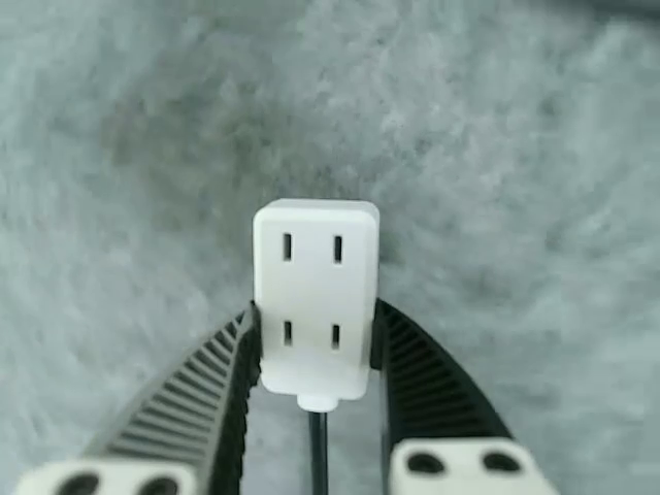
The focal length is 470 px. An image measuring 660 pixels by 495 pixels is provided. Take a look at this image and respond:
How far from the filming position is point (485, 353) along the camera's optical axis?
0.132m

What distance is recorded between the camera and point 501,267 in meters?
0.122

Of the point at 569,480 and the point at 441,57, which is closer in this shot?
the point at 441,57

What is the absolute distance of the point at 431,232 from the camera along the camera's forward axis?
0.394ft

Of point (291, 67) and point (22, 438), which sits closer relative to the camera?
point (291, 67)

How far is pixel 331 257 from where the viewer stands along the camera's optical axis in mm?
104

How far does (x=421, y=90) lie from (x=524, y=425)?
101mm

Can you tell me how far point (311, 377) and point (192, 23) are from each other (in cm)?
8.8

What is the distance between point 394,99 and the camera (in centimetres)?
10.9

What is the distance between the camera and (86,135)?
0.387 ft

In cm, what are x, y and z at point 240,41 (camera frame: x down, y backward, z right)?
(-4.6, -10.7, -1.8)

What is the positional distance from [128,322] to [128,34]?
78 mm

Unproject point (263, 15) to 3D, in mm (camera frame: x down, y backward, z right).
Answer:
(-51, -105, -13)

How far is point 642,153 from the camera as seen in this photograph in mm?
109

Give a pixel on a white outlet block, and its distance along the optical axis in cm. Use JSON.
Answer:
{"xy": [317, 268], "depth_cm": 10.6}

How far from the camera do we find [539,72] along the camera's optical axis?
0.343 feet

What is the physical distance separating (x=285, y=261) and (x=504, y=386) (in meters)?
0.077
